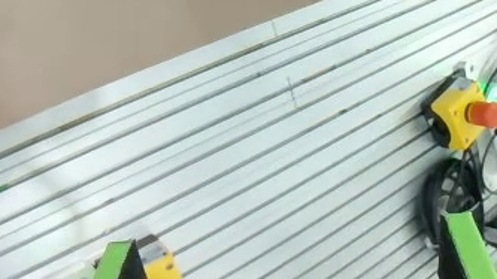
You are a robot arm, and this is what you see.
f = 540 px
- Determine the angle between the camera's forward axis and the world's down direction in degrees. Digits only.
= 32
